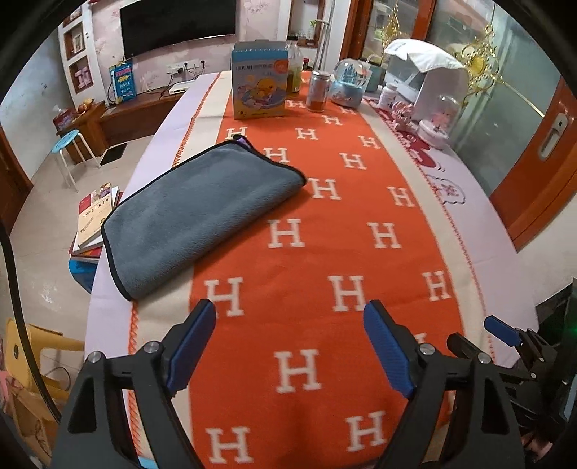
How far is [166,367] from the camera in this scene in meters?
0.064

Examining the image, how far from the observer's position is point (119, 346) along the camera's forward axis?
0.626 ft

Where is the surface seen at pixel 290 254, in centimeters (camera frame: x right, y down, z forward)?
(0.4, 1.3, 27.8)

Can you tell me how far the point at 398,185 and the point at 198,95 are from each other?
63.4cm

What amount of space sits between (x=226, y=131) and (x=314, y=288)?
1.227ft

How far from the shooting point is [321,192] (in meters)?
0.342

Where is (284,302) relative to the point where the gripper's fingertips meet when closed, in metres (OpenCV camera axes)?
(-0.002, 0.031, 0.115)

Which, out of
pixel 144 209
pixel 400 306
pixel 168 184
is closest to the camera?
pixel 400 306

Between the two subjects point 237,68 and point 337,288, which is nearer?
point 337,288

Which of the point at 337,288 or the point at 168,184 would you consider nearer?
the point at 337,288

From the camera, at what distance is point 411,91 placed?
50.2 centimetres

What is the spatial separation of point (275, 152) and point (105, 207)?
0.548m

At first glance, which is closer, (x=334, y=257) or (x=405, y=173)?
(x=334, y=257)

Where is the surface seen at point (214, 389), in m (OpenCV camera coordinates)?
(-0.076, 0.151, 0.186)

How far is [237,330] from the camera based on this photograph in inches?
8.79

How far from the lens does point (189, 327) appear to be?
0.288 feet

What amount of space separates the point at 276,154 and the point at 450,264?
36.2cm

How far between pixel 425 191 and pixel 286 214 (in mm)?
300

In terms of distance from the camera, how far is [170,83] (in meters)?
1.521

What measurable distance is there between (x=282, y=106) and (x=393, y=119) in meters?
0.367

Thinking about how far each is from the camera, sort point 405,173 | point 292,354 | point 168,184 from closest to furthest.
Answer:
point 292,354, point 168,184, point 405,173

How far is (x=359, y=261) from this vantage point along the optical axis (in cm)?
28.2

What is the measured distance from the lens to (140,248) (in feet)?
0.800

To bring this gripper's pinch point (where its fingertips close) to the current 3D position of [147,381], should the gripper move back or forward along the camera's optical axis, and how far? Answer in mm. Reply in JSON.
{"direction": "back", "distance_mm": 76}

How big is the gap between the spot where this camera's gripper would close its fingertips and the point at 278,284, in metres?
0.127

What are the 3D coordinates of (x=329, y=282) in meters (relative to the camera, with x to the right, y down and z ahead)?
(0.052, 0.046, 0.263)

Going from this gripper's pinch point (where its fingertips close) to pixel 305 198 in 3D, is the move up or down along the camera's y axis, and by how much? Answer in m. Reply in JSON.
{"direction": "up", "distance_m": 0.103}
